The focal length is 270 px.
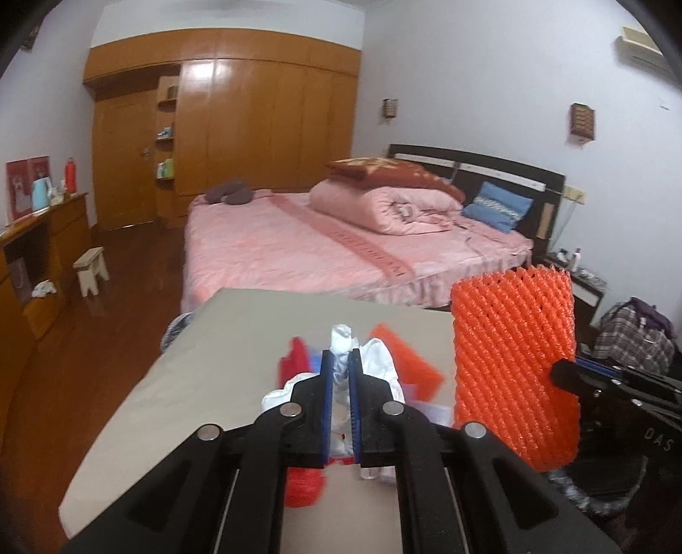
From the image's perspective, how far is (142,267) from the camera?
69.31 inches

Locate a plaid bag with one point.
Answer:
(635, 336)

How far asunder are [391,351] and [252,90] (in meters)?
3.264

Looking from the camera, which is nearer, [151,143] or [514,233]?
[514,233]

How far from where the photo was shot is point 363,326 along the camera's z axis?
1.577ft

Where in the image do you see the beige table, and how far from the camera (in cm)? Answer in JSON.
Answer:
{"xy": [236, 340], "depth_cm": 40.7}

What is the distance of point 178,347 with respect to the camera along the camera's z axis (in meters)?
0.370

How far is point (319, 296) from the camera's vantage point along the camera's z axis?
565 mm

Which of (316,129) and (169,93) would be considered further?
(316,129)

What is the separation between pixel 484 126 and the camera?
171.9cm

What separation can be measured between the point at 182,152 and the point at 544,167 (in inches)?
134.69

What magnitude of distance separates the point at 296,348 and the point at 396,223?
1000 mm

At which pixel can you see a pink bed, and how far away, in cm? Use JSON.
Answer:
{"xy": [340, 245], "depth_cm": 104.0}

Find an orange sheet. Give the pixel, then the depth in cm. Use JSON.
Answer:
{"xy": [405, 353], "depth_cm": 33.7}

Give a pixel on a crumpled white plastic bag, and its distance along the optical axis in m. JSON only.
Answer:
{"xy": [381, 362], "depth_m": 0.124}

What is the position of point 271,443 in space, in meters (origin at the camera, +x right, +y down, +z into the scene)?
(-0.019, 0.046, 0.061)

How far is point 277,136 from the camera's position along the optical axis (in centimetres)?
284.4

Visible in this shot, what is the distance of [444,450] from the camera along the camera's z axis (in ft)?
0.204

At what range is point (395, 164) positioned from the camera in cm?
132.6

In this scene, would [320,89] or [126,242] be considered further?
[320,89]

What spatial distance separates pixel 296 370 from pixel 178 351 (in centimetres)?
21.1

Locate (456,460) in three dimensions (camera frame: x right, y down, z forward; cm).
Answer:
(3.4, 5.4, 5.9)
